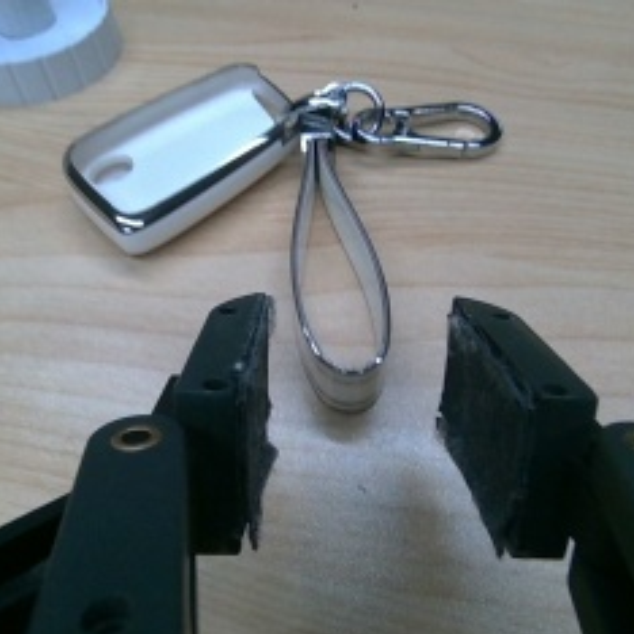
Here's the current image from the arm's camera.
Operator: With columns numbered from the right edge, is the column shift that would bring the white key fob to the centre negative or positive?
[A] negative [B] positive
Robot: A
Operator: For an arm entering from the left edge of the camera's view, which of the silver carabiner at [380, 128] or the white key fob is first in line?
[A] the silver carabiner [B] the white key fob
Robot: B
